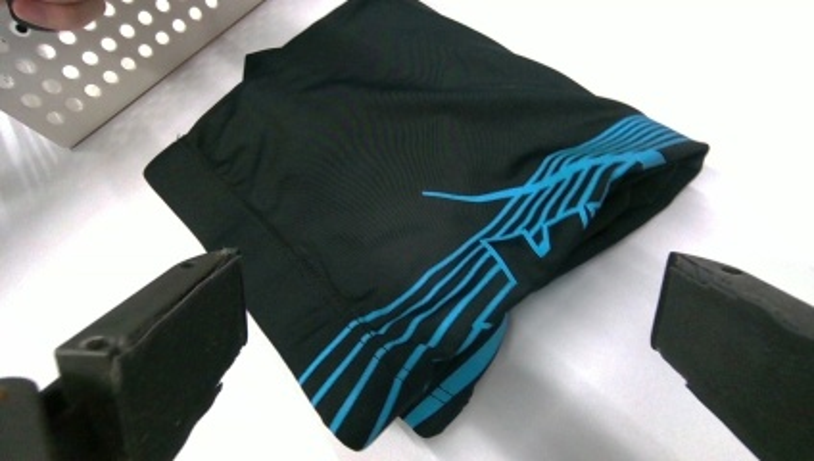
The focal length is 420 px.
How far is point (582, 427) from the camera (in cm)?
12.7
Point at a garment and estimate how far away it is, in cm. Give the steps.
Position in the image: (411, 171)
Edges: (261, 327), (527, 60)
Apparent span = sqrt((527 - 261)^2 + (327 - 60)^2) = 377 px
Real span ≈ 15.7 cm
Depth = focal length * real span / apparent span = 420 * 15.7 / 377 = 17.5 cm
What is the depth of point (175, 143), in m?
0.208
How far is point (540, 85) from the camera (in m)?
0.177
